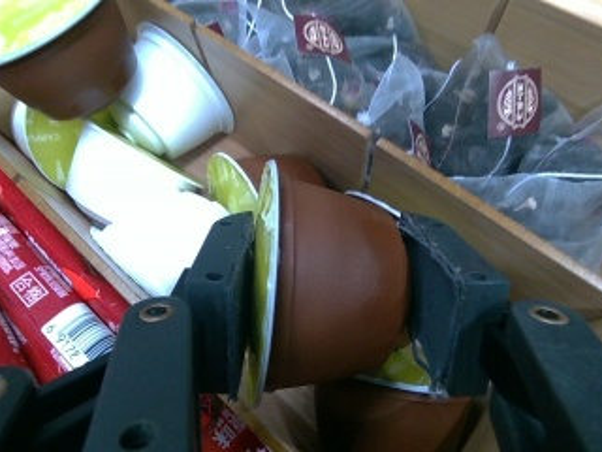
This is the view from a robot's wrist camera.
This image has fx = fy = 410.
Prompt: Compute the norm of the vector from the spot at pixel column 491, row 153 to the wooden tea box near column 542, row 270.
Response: 5.3 cm

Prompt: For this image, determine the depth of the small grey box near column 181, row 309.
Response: I don't see any small grey box in this image.

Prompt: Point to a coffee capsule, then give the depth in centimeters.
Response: column 335, row 283, 8.1 cm

